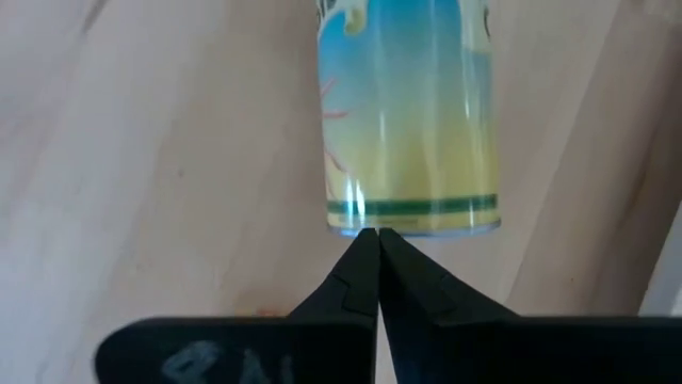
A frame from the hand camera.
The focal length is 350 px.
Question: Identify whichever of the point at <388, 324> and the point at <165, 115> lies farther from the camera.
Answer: the point at <165, 115>

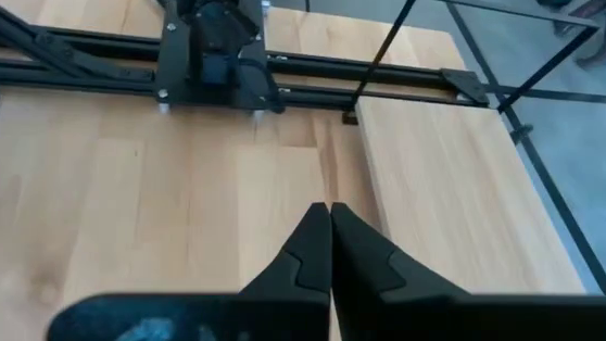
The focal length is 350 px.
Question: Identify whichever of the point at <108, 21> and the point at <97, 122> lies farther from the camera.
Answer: the point at <108, 21>

